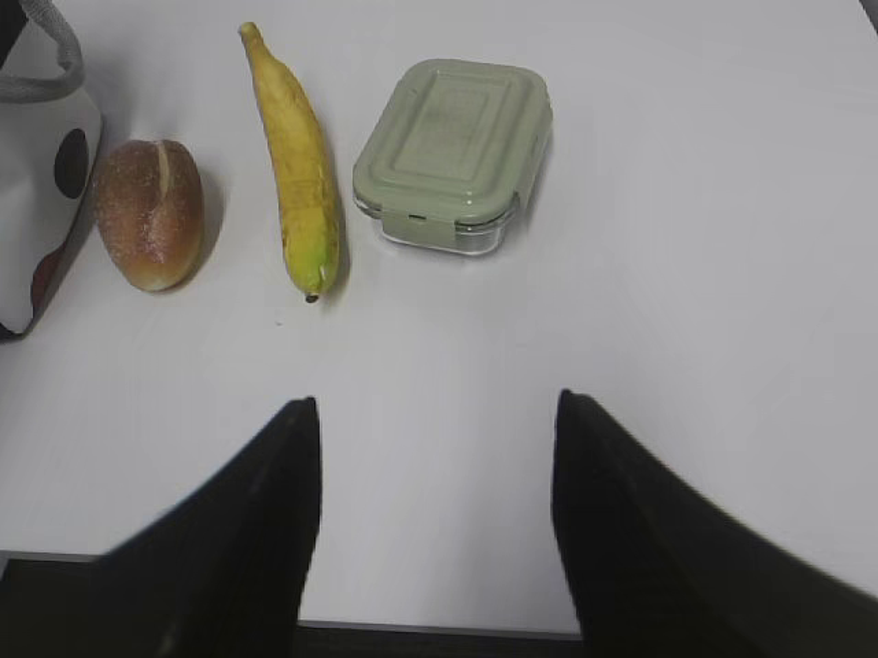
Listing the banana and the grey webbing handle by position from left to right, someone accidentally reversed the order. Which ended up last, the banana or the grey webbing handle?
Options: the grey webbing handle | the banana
the grey webbing handle
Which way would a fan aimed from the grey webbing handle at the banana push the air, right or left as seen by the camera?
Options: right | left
right
